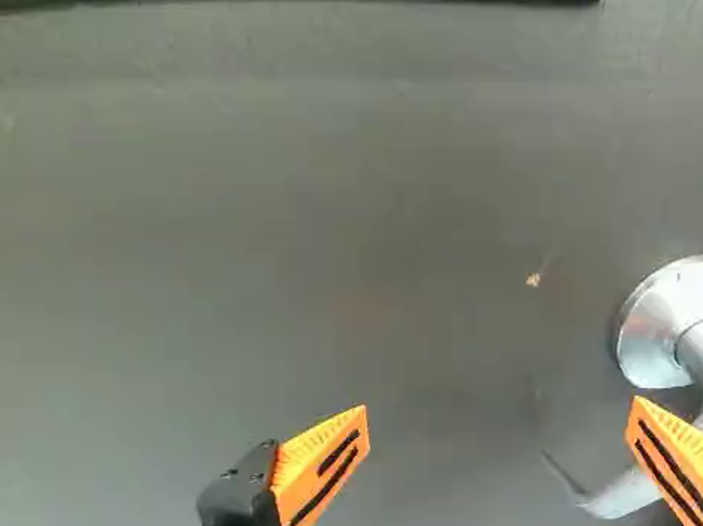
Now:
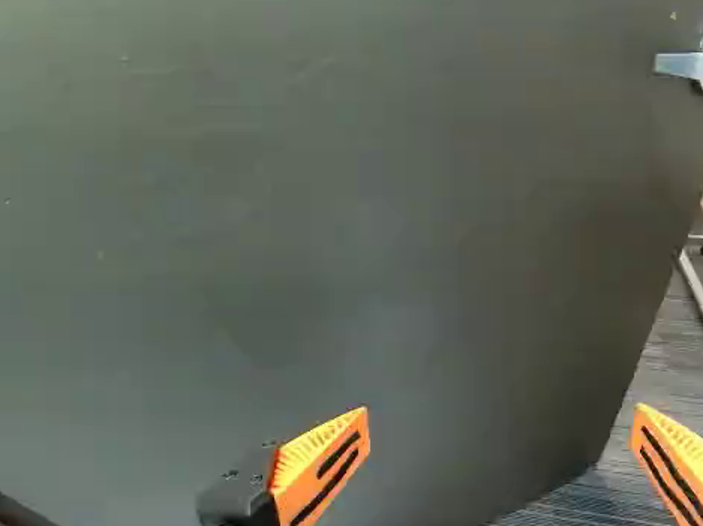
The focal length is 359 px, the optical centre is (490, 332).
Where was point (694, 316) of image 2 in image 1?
hidden
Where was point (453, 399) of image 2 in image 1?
hidden
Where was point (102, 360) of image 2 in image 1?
out of view
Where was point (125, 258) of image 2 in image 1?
out of view
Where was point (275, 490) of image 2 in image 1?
on the gripper
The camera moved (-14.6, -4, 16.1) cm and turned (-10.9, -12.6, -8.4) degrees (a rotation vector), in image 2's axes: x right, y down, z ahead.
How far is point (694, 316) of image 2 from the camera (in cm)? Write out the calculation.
Match in image 1: hidden, so can't triangulate
Depth ~ 156.1 cm
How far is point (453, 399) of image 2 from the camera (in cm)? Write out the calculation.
Match in image 1: hidden, so can't triangulate
Depth ~ 54.0 cm
